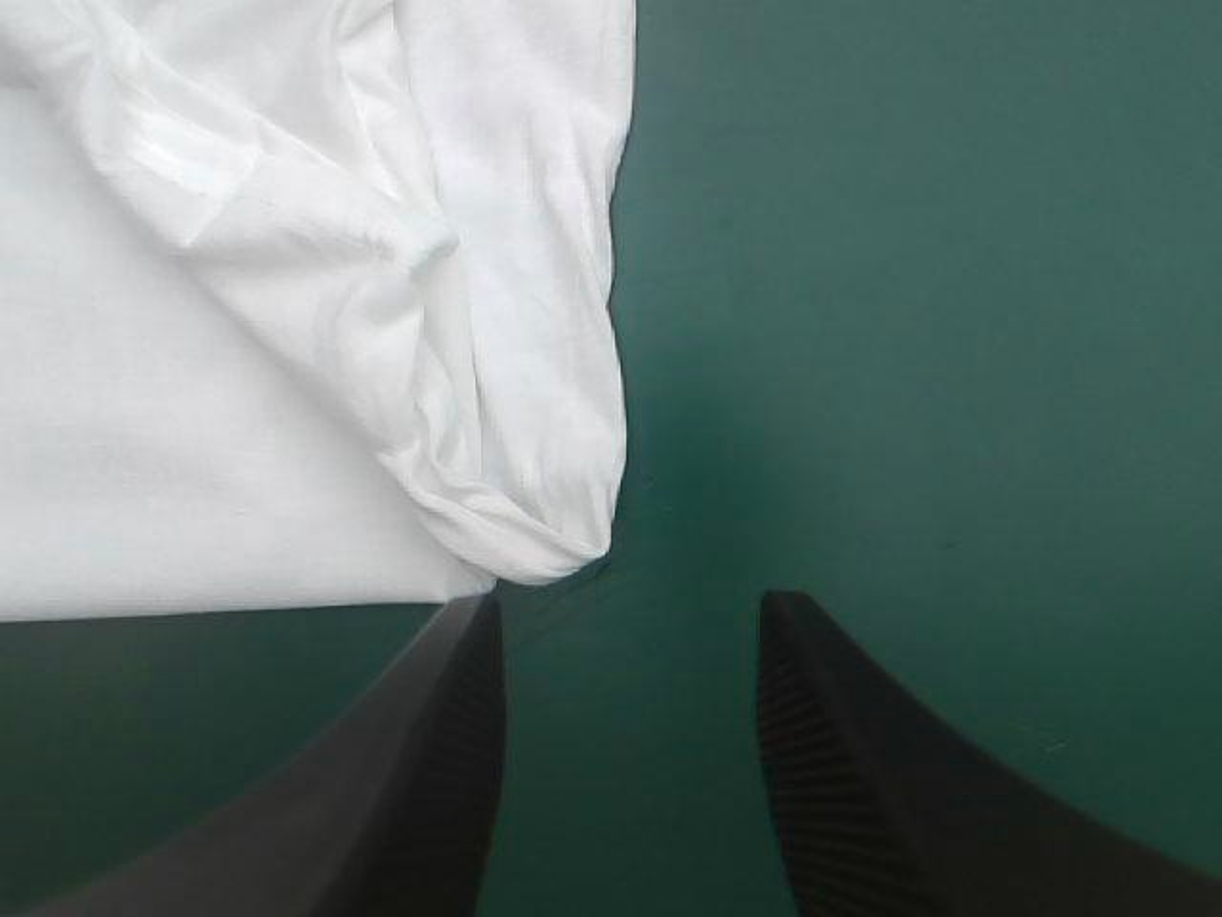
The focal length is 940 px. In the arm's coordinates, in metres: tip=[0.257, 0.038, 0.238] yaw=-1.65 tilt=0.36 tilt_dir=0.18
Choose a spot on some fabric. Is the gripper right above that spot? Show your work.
Fabric: at (312, 367)
Going straight down, the gripper lands at: (663, 516)
Error right in the image: about -0.107 m
Error up in the image: about 0.043 m
Image right, in the arm's axes = (cos(yaw), sin(yaw)) = (cos(-1.65), sin(-1.65)) = (-0.079, -0.997)
Image up, in the arm's axes = (-sin(yaw), cos(yaw)) = (0.997, -0.079)
Move = error right * image right + error up * image up = -0.107 * (-0.079, -0.997) + 0.043 * (0.997, -0.079) = (0.051, 0.103) m
Goal = tip + move = (0.257, 0.038) + (0.051, 0.103) = (0.308, 0.141) m
Length of the move = sqrt(0.051^2 + 0.103^2) = 0.115 m
Lined up (within 0.02 m)? 0.115 >= 0.02, so no
